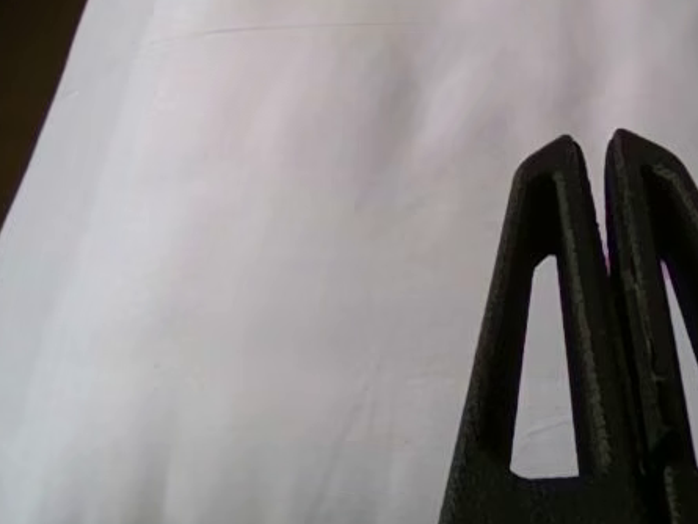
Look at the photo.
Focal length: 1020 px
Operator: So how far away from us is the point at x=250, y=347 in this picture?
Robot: 29.8cm
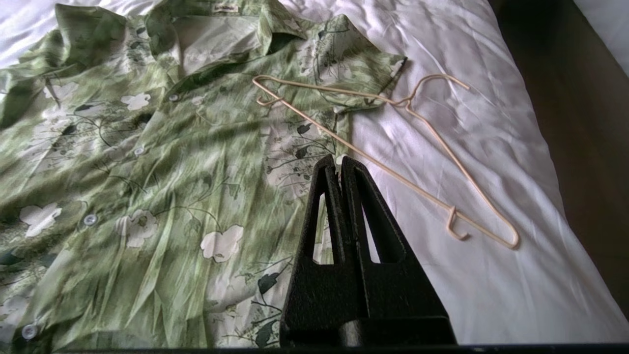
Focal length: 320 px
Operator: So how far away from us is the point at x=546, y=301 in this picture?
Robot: 29.4cm
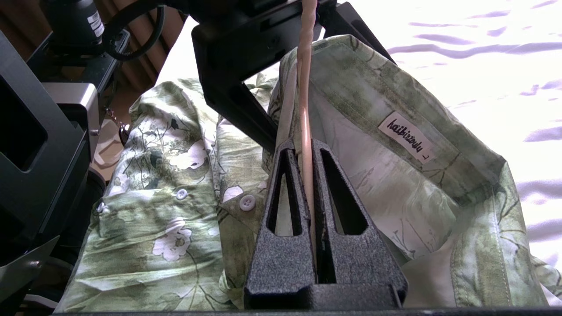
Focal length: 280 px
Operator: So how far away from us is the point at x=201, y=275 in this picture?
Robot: 25.9cm
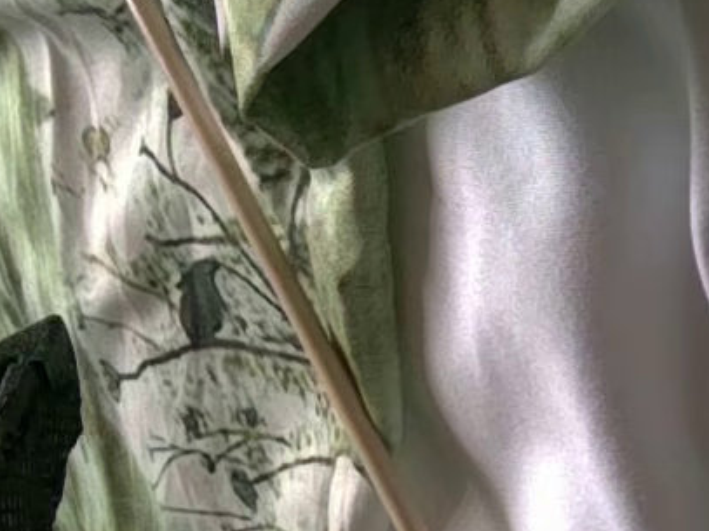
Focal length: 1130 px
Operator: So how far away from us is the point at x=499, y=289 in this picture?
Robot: 12.8cm
